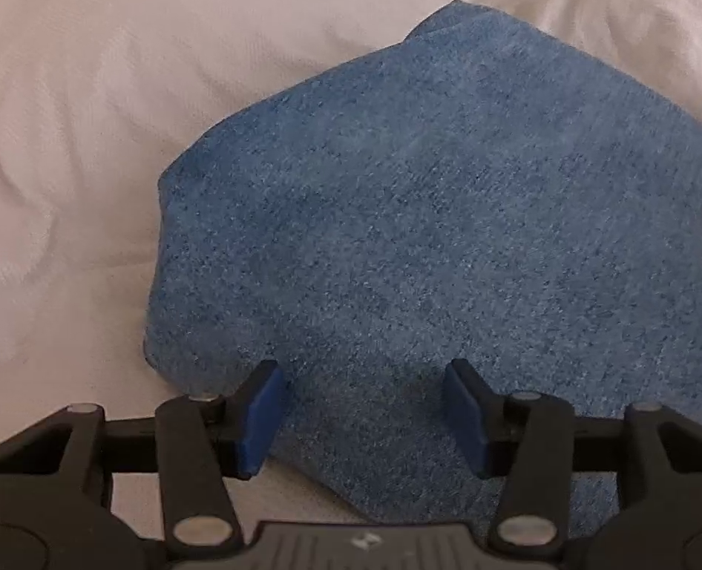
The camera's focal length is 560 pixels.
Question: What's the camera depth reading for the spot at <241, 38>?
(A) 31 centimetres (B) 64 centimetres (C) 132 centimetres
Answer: A

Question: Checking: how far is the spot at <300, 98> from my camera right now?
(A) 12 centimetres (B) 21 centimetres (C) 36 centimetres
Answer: B

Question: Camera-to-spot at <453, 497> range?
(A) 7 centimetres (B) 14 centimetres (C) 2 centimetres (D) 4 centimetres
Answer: B

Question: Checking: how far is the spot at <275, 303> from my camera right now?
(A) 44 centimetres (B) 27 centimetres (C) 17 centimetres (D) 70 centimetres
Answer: C

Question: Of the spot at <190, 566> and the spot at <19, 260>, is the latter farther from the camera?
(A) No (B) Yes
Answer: B

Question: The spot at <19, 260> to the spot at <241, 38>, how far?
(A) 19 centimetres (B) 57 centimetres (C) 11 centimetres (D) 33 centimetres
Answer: A

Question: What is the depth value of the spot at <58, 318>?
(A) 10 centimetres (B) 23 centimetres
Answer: B

